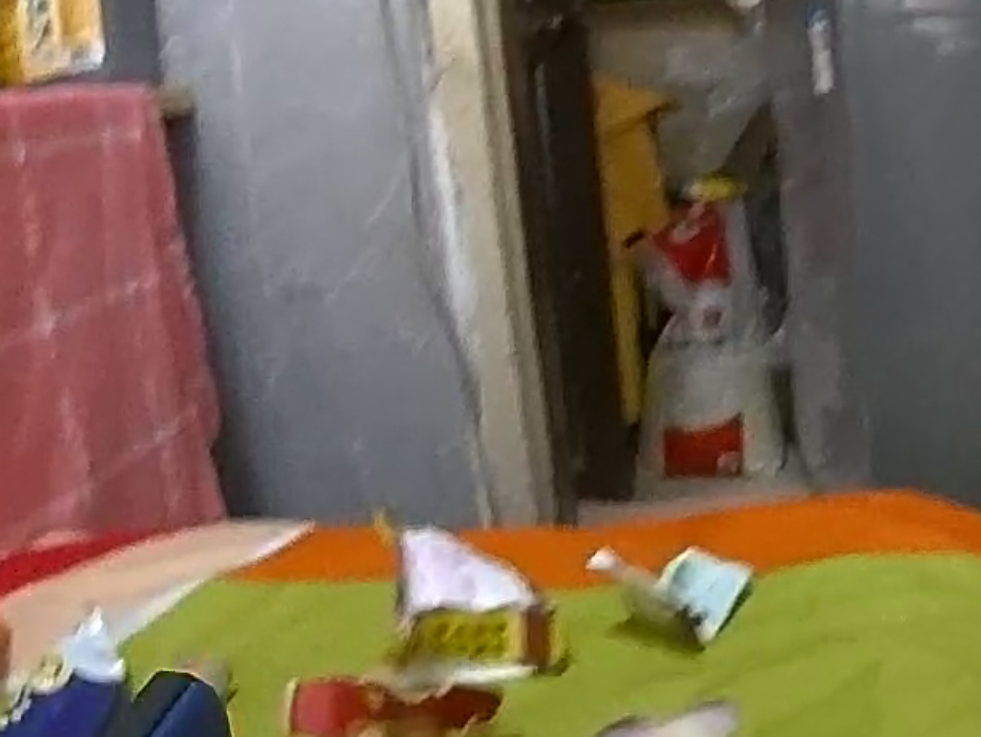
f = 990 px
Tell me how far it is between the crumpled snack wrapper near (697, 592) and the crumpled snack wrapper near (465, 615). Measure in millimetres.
82

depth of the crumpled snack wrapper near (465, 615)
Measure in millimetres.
313

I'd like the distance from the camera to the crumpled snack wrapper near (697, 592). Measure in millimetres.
342

